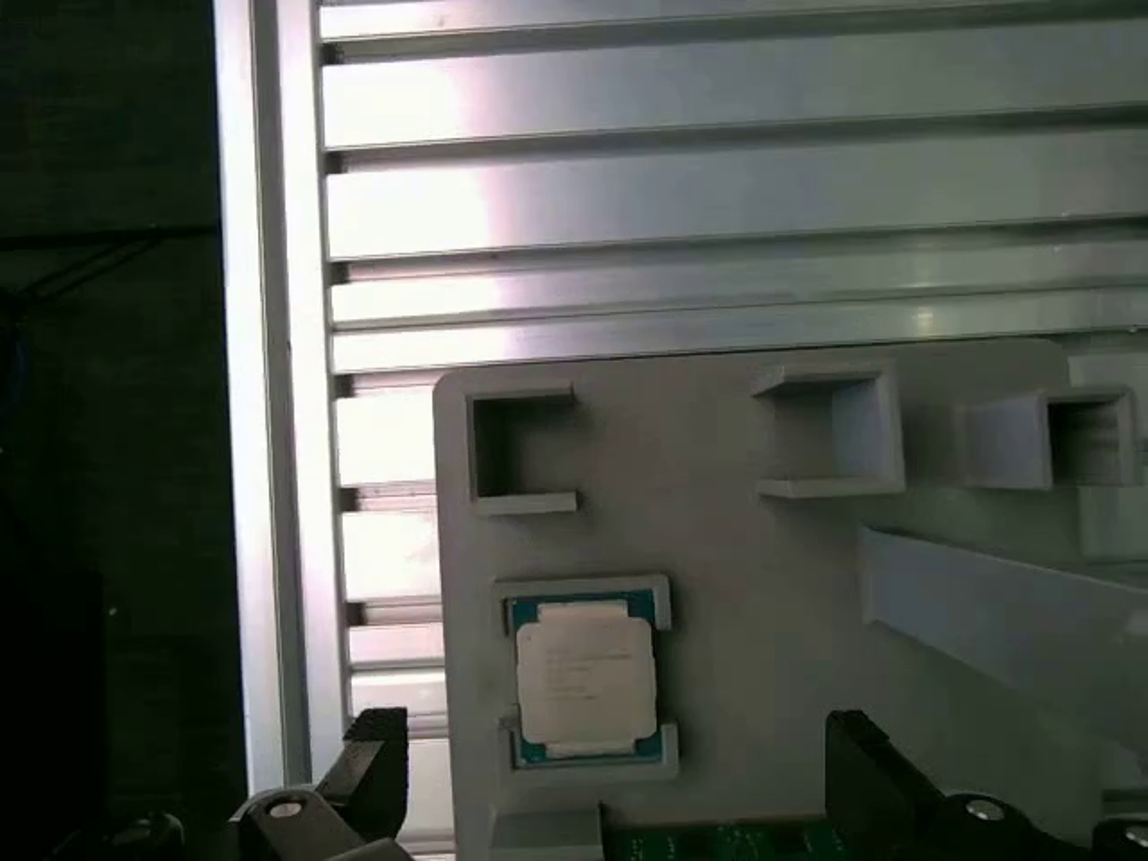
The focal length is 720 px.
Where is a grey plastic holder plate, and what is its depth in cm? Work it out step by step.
Location: (664, 443)
Edge pixels: (757, 354), (779, 815)
Span in pixels = √((779 − 757)² + (815 − 354)²) = 462 px
Real span ≈ 16.1 cm
Distance = focal length × real span ÷ span in pixels = 720 × 16.1 ÷ 462 = 25.1 cm
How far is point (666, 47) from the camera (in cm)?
26.2
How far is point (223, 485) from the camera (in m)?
1.09
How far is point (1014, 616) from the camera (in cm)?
15.9
